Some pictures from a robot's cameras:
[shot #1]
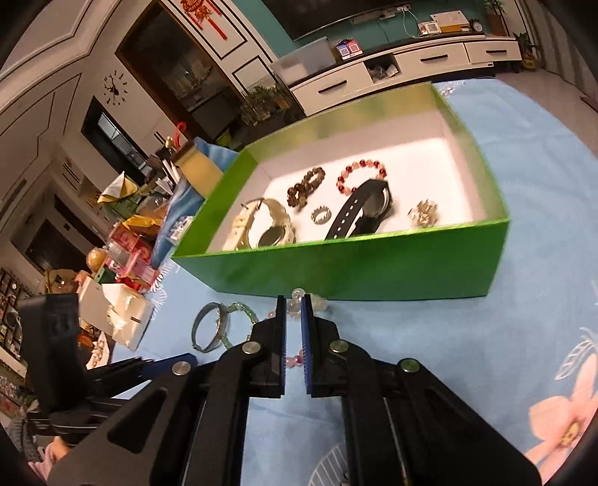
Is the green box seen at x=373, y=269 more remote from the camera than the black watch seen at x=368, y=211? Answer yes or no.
No.
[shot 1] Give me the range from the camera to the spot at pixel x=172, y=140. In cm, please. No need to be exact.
About 40cm.
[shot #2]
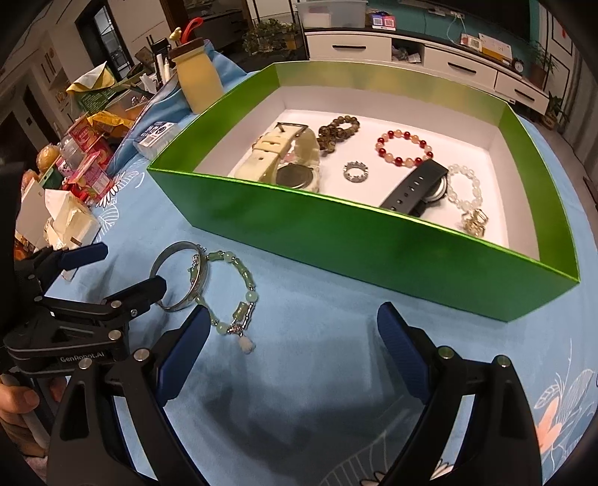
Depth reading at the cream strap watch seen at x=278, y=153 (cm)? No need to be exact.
About 13cm.
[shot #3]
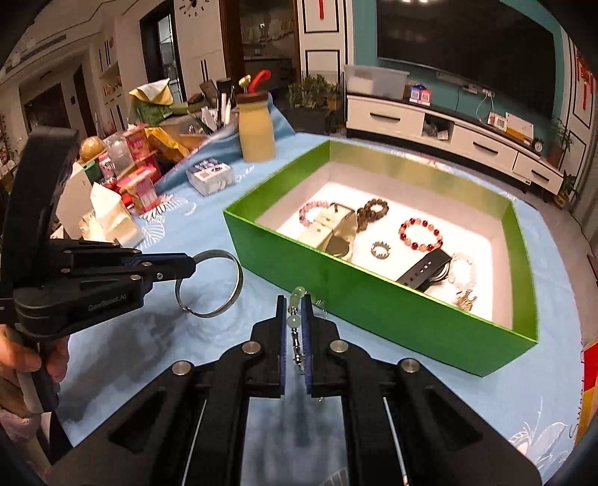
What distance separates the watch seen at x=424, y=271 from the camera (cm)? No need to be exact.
About 18cm.
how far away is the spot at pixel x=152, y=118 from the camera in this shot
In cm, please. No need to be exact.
About 47cm.
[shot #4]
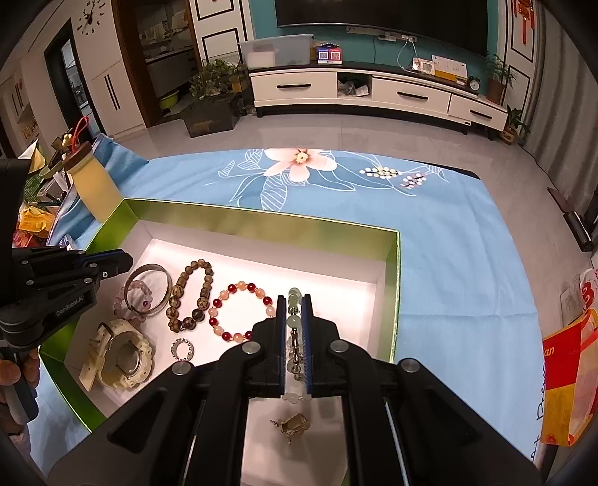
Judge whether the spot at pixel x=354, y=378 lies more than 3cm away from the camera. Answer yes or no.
Yes.
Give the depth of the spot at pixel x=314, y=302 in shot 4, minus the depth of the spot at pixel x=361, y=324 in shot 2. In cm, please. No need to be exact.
6cm.
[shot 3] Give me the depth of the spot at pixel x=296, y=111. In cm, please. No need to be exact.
About 163cm.
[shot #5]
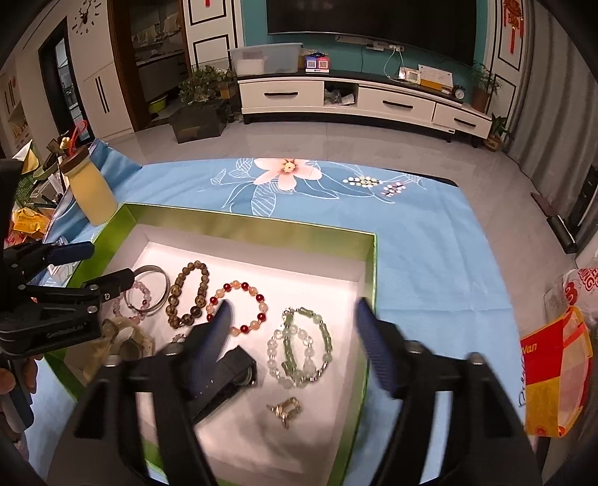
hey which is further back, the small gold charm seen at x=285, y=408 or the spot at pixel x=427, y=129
The spot at pixel x=427, y=129.
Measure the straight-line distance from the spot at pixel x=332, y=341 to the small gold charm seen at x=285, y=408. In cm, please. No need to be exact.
About 7cm.
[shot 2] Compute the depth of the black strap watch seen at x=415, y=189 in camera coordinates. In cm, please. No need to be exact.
About 14cm.
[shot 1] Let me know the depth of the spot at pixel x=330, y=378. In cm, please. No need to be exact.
About 7cm.
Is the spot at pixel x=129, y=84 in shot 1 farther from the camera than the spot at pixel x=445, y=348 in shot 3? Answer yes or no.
Yes.
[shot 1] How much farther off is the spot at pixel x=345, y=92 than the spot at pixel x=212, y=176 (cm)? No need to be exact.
About 97cm.
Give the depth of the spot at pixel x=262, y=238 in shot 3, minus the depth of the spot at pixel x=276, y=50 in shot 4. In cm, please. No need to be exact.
-94cm.
